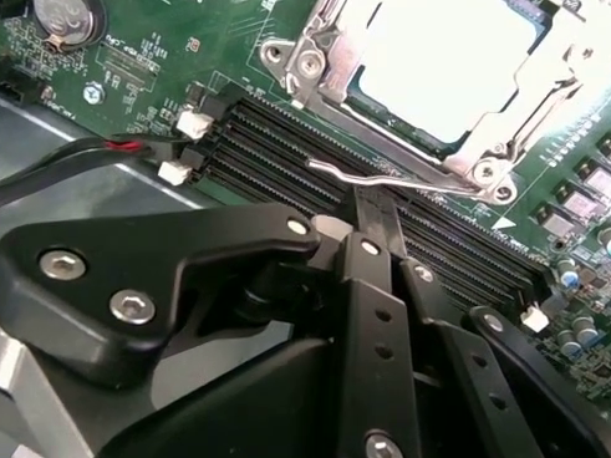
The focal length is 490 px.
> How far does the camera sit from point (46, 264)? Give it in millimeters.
73 mm
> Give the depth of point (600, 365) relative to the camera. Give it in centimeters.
21.0 cm
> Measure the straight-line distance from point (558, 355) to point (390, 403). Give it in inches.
6.8 in
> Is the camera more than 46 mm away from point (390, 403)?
yes
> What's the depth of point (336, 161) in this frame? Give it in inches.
7.0 in
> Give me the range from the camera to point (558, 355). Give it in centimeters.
21.0 cm
